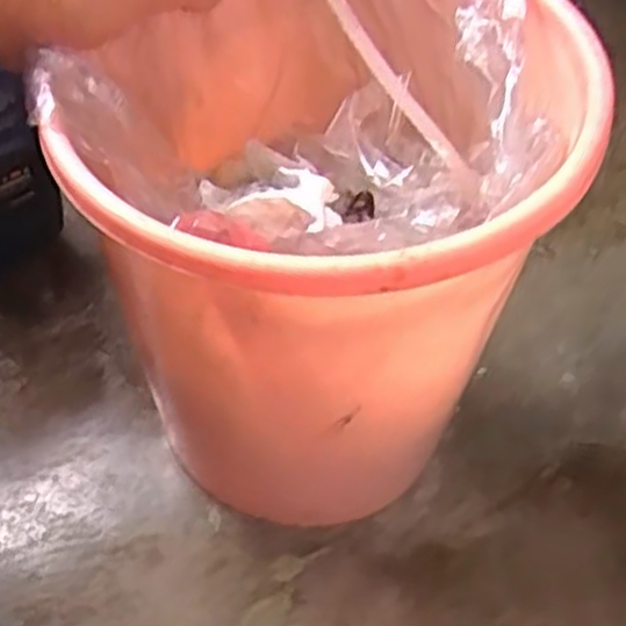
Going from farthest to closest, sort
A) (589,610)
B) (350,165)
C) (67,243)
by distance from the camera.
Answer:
(67,243) → (589,610) → (350,165)

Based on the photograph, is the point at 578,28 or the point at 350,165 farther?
the point at 350,165

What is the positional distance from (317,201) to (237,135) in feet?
0.39

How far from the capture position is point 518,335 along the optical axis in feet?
2.07

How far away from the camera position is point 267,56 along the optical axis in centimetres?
49.0

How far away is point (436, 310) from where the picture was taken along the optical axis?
0.37 meters

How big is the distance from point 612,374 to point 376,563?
215 mm

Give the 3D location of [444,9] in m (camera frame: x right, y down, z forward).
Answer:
(0.061, -0.144, 0.446)

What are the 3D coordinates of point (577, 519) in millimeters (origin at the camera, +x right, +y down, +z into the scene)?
(162, 128, 548)

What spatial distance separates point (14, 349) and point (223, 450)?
21.2 centimetres

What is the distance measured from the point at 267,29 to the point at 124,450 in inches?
10.98

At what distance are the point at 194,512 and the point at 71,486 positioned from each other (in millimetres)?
85

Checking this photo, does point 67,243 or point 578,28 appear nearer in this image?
point 578,28

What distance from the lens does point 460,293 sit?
1.201 ft

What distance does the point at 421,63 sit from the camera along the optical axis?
48.7 centimetres

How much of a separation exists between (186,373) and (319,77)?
0.18 metres

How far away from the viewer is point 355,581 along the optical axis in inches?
20.41

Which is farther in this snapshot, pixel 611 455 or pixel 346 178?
pixel 611 455

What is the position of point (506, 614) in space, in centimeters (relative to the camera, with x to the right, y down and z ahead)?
(11.3, 17.6, 50.9)

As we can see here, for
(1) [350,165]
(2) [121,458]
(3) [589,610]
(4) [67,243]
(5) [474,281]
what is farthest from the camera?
(4) [67,243]

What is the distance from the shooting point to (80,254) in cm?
67.1

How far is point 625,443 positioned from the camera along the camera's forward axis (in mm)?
578

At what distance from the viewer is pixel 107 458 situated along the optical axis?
57.3cm
